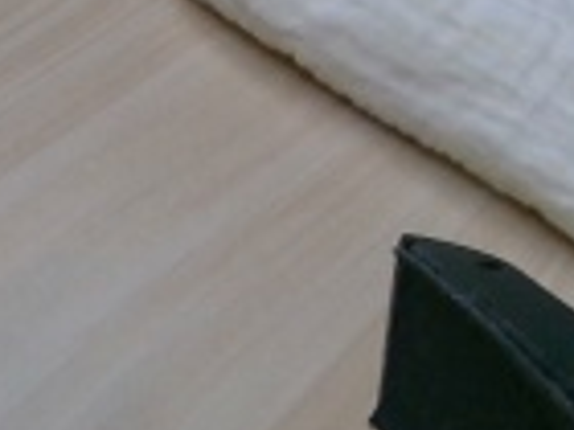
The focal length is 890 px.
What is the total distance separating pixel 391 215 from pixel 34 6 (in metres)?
0.108

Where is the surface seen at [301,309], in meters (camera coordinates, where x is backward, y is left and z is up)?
(-0.208, -0.002, -0.021)

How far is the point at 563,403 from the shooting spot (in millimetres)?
77

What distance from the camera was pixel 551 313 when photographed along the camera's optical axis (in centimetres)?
9.0

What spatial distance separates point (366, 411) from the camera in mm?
198

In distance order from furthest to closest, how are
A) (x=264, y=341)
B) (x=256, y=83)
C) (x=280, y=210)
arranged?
1. (x=256, y=83)
2. (x=280, y=210)
3. (x=264, y=341)

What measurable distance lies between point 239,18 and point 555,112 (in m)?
0.083

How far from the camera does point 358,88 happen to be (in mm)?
249

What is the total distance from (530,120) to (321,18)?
58 millimetres

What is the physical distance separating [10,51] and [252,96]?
6.4 cm

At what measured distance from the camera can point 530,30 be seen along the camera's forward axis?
0.253 metres

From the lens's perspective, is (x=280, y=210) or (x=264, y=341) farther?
(x=280, y=210)

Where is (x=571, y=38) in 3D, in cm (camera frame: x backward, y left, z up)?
(-25.7, -7.1, 4.5)

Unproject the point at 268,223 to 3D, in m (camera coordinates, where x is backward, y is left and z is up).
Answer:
(-0.218, 0.005, -0.002)

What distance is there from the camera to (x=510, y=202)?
25.0 cm

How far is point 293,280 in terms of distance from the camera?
21.2cm

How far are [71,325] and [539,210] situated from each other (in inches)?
4.99

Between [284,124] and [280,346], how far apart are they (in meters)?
0.065

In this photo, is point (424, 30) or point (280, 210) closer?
point (280, 210)

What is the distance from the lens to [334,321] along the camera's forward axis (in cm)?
20.9

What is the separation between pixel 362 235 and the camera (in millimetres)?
226

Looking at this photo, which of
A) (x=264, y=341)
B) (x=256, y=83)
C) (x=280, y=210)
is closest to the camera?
(x=264, y=341)
